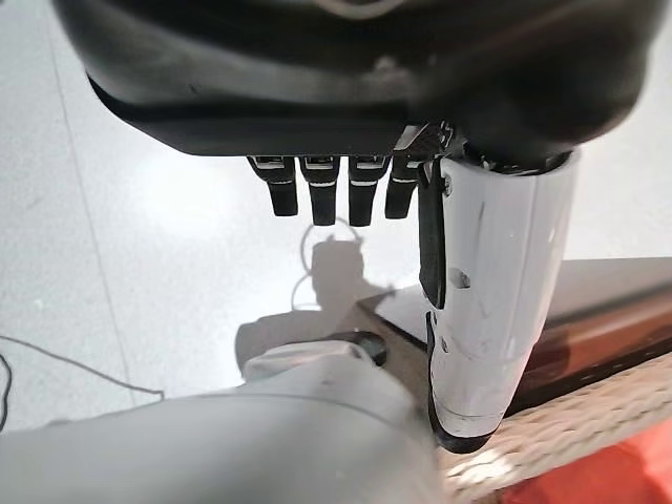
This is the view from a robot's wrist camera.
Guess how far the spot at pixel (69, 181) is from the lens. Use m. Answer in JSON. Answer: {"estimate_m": 0.571}
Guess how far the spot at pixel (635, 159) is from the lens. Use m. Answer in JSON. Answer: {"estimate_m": 0.644}
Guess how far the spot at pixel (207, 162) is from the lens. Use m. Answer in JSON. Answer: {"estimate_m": 0.592}
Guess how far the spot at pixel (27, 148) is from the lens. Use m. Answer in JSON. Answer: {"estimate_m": 0.572}
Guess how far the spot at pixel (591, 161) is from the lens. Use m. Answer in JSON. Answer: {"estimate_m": 0.637}
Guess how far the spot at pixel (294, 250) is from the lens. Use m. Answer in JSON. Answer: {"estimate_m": 0.583}
